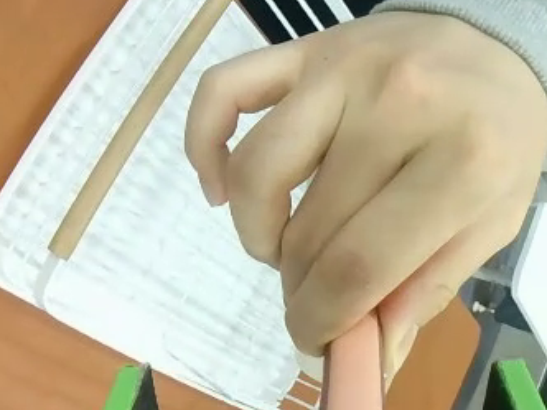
Point [96, 73] appears at a camera distance of 17.8 inches.
Looking at point [340, 223] and point [32, 349], the camera sits closer to point [340, 223].
The distance between the lens and point [149, 86] is 13.6 inches.
The estimated depth of point [7, 28] from the camera is 15.6 inches.
